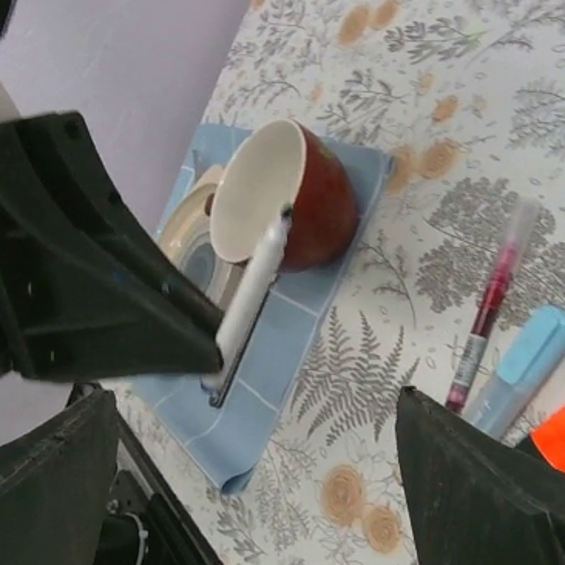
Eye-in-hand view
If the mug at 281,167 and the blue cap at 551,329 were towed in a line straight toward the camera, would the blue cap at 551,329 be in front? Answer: Yes.
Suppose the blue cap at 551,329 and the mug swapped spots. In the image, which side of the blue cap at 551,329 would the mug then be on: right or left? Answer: Right.
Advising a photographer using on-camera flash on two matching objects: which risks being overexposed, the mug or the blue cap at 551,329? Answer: The blue cap.
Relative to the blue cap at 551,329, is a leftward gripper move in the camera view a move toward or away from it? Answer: Away from.
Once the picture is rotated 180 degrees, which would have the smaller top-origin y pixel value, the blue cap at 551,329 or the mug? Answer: The blue cap.
